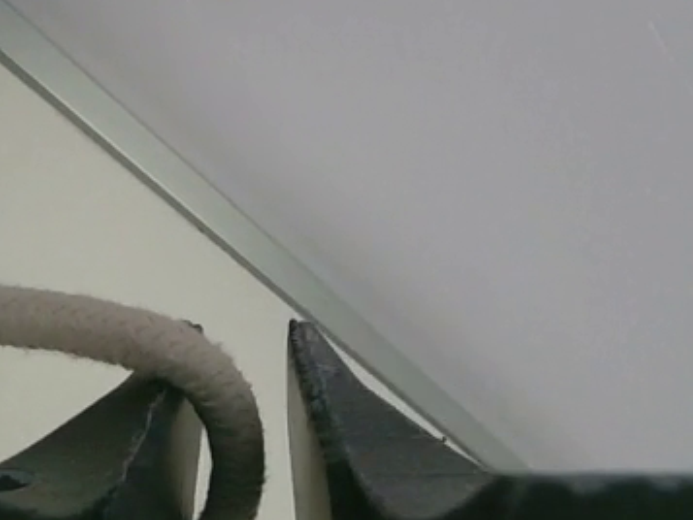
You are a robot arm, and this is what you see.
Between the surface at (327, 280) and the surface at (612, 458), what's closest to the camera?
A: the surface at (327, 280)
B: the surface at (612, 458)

A

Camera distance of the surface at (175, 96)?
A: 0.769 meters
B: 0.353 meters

B

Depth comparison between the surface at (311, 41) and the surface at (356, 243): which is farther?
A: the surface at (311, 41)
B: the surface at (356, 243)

B

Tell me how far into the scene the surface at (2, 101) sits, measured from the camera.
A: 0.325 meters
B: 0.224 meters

A

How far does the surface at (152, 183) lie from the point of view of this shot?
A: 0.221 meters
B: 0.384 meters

B

